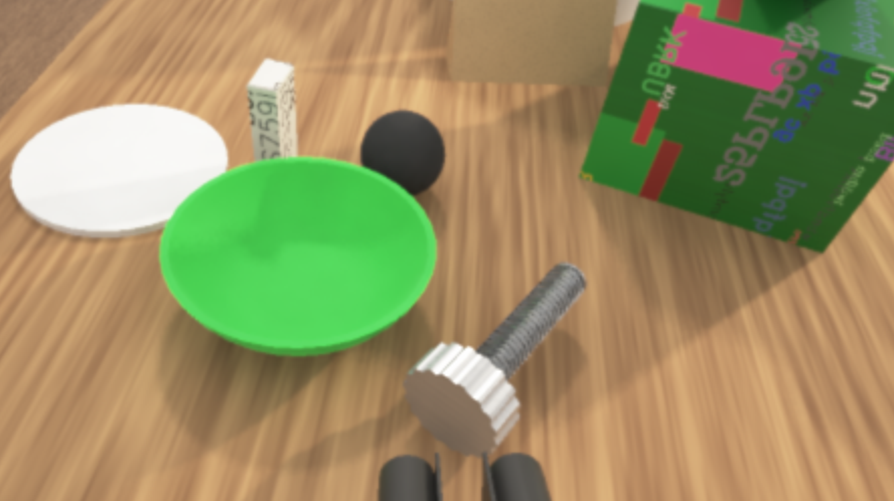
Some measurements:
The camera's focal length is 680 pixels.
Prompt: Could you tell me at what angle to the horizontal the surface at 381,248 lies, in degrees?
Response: roughly 41 deg

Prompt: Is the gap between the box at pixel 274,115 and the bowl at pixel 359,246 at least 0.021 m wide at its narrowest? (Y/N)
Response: N

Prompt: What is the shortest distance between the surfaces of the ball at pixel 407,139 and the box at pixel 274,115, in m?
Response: roughly 0.032 m

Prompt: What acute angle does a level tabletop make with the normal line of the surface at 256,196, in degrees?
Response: roughly 34 deg

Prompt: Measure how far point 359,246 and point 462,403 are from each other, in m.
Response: roughly 0.103 m

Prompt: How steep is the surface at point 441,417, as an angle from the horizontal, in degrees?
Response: roughly 90 deg

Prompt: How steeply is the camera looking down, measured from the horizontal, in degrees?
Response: roughly 44 deg

